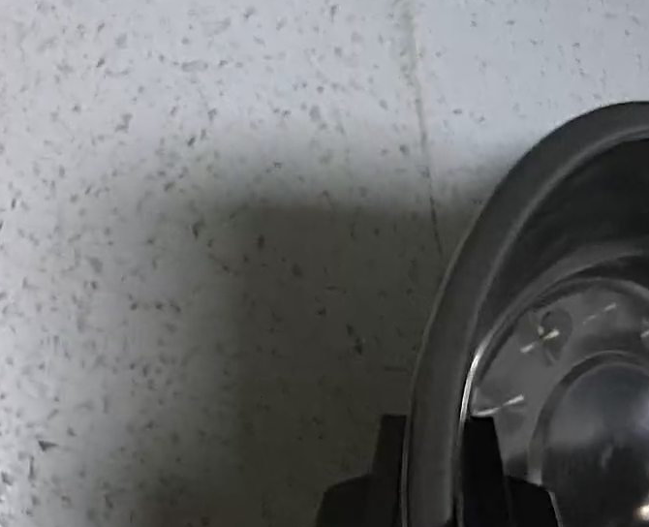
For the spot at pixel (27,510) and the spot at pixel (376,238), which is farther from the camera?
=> Comparing the spot at pixel (27,510) with the spot at pixel (376,238), the object at greater depth is the spot at pixel (376,238).
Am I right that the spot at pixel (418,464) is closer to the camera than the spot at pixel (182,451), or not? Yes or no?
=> Yes
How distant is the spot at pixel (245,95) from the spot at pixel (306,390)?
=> Taking depth into account, the spot at pixel (306,390) and the spot at pixel (245,95) are 2.8 inches apart.
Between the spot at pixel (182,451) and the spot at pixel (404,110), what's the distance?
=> The direct distance between the spot at pixel (182,451) and the spot at pixel (404,110) works out to 4.1 inches.
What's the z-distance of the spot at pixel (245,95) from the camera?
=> From the look of it, the spot at pixel (245,95) is 5.6 inches from the camera.
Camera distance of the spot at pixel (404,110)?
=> From the look of it, the spot at pixel (404,110) is 6.2 inches from the camera.
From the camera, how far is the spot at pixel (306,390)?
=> Seen from the camera, the spot at pixel (306,390) lies at a depth of 5.1 inches.
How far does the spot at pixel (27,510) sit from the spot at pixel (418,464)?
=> The 3D distance between the spot at pixel (418,464) and the spot at pixel (27,510) comes to 3.2 inches.
